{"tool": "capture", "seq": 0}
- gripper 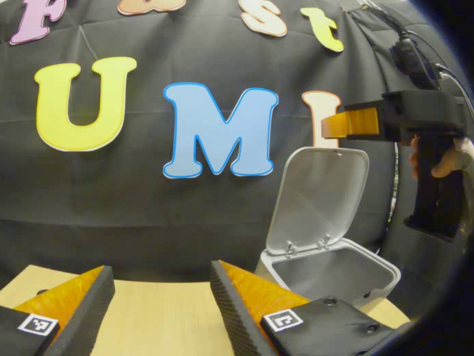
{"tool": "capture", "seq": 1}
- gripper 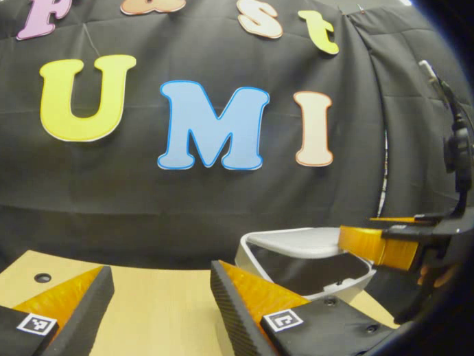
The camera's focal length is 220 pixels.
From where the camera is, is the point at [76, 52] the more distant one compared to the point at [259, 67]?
no
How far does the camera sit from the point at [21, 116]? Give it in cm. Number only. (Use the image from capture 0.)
38.0
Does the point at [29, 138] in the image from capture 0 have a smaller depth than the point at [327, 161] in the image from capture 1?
yes
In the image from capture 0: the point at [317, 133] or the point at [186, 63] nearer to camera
point at [186, 63]
